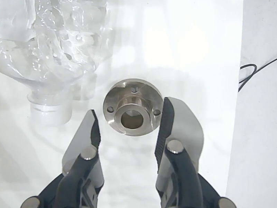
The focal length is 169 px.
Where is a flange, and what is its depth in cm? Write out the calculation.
Location: (126, 98)
Opposite edges: (129, 135), (136, 78)
Span in pixels = √((136 - 129)² + (135 - 78)²) = 57 px
Physical span ≈ 4.8 cm
Distance = focal length × physical span / span in pixels = 169 × 4.8 / 57 = 14.2 cm
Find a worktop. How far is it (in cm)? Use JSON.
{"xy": [179, 24], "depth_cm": 12.3}
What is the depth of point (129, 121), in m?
0.14
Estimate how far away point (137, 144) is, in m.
0.18
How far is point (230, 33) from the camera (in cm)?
12.2
